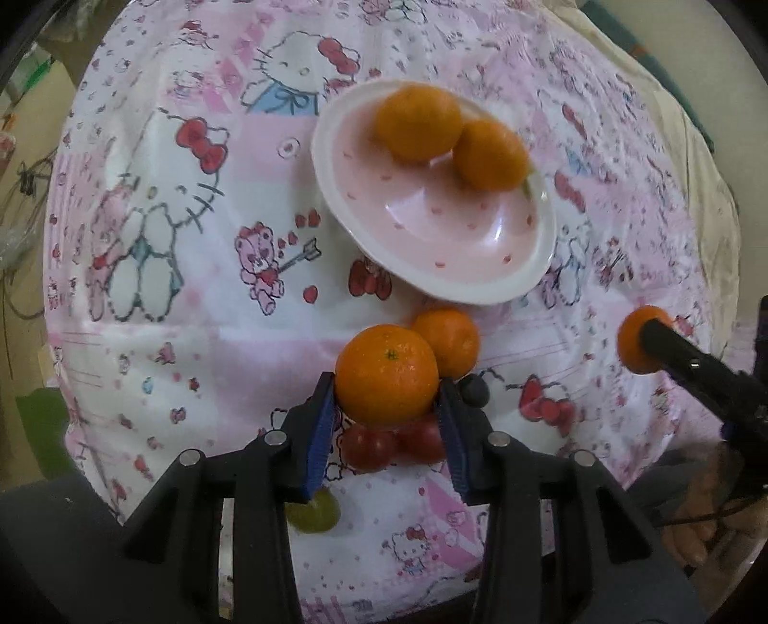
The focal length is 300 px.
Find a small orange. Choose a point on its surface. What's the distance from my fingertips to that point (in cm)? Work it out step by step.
Where the fingertips would meet: pixel (385, 385), depth ~ 13.1 cm
Small orange: pixel (449, 330), depth ~ 16.0 cm
Ahead = object depth - fingertip depth = 16.0 - 13.1 = 2.9 cm
Right of the fingertips ~ 3.5 cm
Down from the fingertips ~ -2.3 cm
Distance = sqrt(ahead**2 + right**2 + down**2) = sqrt(2.9**2 + 3.5**2 + (-2.3)**2) = 5.1 cm
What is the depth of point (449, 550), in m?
0.140
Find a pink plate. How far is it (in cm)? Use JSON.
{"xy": [465, 246], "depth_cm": 20.6}
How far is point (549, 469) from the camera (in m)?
0.064
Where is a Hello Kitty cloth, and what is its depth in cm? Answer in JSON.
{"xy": [206, 284], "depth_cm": 13.2}
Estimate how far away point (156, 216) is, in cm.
11.9
